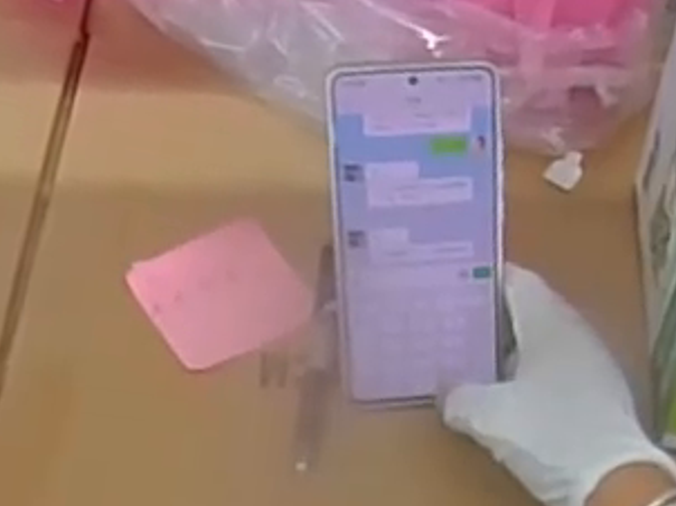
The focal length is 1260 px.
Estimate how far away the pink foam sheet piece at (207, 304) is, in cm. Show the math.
Edge pixels: (153, 325), (292, 266)
True size parallel to the image plane ≈ 7.7 cm
Size in pixels = √((292 - 153)² + (325 - 266)²) = 151 px
Depth = focal length · true size / size in pixels = 1260 · 7.7 / 151 = 64.3 cm
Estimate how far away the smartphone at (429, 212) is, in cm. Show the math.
Edge pixels: (411, 64), (430, 399)
True size parallel to the image plane ≈ 15.5 cm
Size in pixels = √((430 - 411)² + (399 - 64)²) = 336 px
Depth = focal length · true size / size in pixels = 1260 · 15.5 / 336 = 58.1 cm
